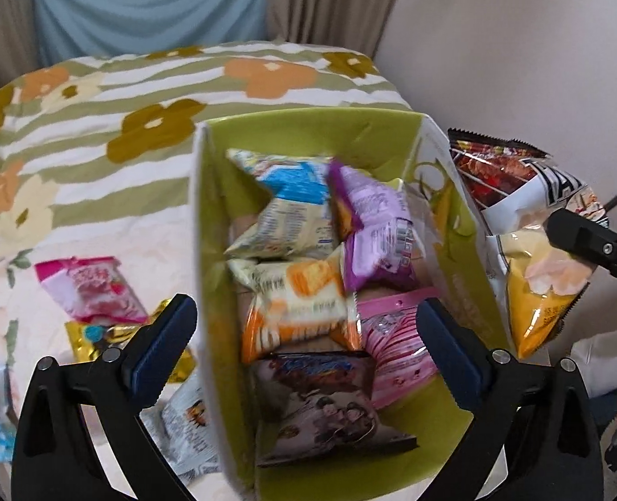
**How far from the camera would you say the spot at (186, 14) is? Report lengths in mm.**
745 millimetres

**How far from the camera would you say the bed seen at (85, 136) is? Report lengths in mm.**
551 millimetres

**How far from the camera would you say the green box seen at (321, 132) is? Report lengths in mm.**
273 millimetres

